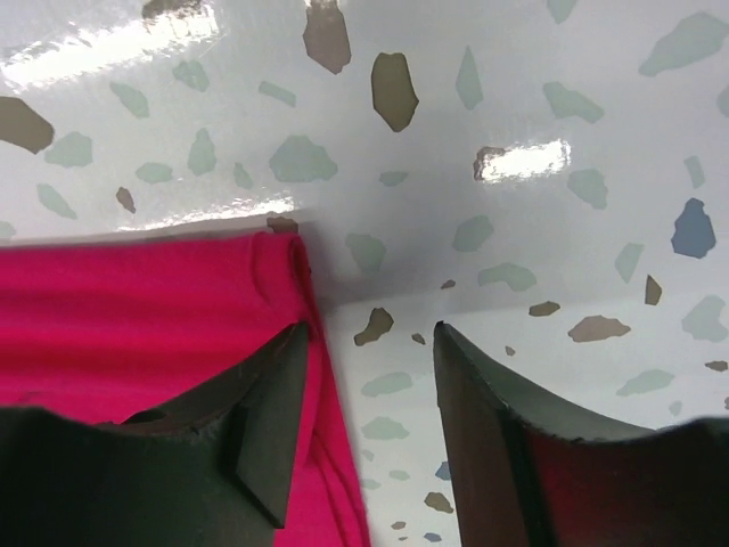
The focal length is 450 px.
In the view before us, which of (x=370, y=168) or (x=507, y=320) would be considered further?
(x=507, y=320)

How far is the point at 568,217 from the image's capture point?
0.139 m

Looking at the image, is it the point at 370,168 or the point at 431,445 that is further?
the point at 431,445

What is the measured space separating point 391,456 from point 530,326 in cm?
8.9

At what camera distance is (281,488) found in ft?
0.351

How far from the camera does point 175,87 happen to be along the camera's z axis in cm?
12.5

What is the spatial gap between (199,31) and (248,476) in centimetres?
11.0

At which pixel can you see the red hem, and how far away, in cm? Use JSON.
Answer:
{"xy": [171, 331], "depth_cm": 16.1}

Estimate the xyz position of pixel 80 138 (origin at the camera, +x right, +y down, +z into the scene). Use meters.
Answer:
(-0.088, -0.043, 0.134)

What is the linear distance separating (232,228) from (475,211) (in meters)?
0.078

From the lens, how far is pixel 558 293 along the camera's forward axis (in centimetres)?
15.4

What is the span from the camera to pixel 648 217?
13.8cm

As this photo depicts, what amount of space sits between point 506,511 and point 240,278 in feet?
0.356

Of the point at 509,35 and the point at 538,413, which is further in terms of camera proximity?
the point at 509,35

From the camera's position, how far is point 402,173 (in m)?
0.135

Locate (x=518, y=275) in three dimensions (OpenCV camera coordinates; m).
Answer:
(0.049, -0.002, 0.151)

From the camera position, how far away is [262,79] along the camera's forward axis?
0.402 ft

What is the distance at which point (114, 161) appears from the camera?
0.137 metres
